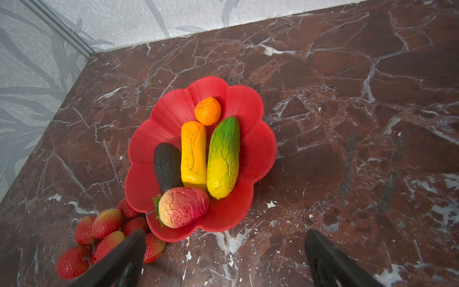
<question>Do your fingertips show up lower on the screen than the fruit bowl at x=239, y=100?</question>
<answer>Yes.</answer>
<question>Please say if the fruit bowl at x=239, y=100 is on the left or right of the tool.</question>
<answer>Pretty sure it's right.</answer>
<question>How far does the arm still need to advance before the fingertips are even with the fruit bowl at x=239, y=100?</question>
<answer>218 millimetres.</answer>
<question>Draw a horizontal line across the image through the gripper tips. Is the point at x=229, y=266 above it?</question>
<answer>No.</answer>
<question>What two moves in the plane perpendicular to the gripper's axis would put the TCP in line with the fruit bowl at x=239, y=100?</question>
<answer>The gripper should go 31 millimetres right and 26 millimetres up.</answer>
